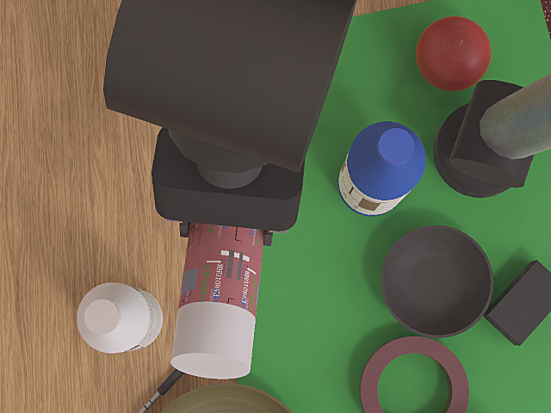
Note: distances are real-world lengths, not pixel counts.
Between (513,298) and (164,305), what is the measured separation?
1.182ft

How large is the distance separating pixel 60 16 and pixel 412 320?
0.497 m

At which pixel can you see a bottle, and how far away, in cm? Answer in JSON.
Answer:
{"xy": [119, 317], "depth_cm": 85.9}

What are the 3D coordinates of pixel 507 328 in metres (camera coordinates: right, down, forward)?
(0.235, 0.124, 1.011)

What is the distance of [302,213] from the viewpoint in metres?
1.051

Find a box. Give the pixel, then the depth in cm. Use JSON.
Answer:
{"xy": [522, 304], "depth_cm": 101.4}

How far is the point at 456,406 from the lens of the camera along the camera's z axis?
3.292ft

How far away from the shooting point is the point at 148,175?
41.66 inches

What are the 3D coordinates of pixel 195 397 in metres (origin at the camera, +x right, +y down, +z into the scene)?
(-0.081, 0.192, 1.003)

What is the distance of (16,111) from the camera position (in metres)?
1.066

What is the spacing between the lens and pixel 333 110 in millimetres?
1065

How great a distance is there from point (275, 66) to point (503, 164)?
1.453 ft

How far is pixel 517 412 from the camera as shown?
1.026 meters

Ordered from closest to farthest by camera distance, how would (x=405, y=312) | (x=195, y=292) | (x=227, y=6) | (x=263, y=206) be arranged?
(x=227, y=6) → (x=263, y=206) → (x=195, y=292) → (x=405, y=312)

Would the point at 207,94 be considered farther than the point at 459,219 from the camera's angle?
No

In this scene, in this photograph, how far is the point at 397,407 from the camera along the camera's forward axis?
3.369ft

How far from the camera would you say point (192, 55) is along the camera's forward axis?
21.10 inches

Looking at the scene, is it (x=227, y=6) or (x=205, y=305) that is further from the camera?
(x=205, y=305)

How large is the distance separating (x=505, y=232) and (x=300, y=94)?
571 mm
